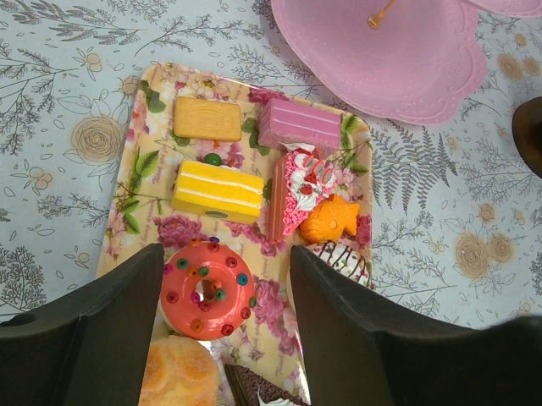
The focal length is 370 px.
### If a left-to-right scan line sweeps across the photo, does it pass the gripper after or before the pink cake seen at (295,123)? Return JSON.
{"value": "before"}

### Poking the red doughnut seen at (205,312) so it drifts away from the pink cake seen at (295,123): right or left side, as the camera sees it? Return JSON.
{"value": "right"}

